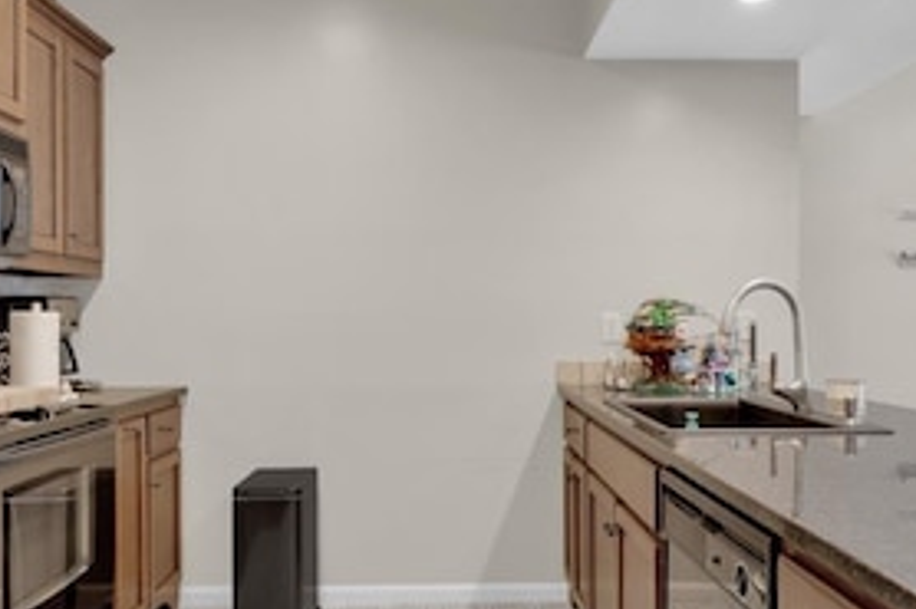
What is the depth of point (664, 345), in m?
3.127
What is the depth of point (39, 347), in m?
2.711
